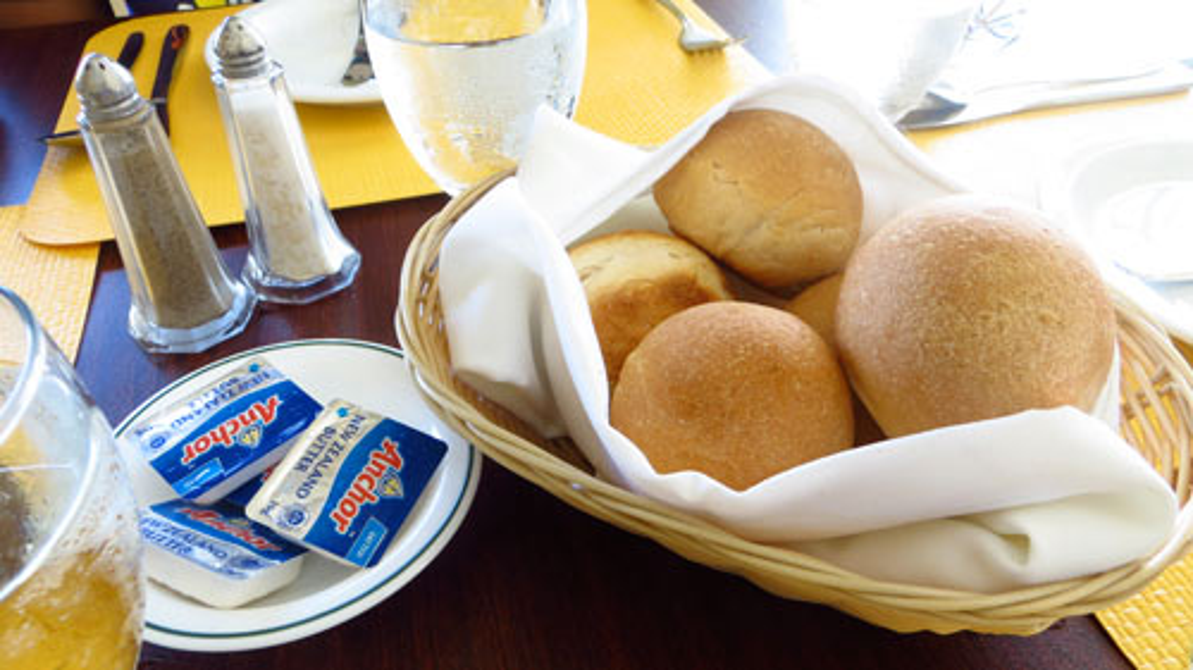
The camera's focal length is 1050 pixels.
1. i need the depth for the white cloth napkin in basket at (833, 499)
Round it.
29 centimetres.
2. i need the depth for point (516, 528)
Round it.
35 centimetres.
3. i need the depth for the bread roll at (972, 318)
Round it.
32 centimetres.
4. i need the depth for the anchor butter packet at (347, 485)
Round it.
34 centimetres.
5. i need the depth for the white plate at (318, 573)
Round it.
33 centimetres.
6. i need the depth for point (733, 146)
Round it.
40 centimetres.
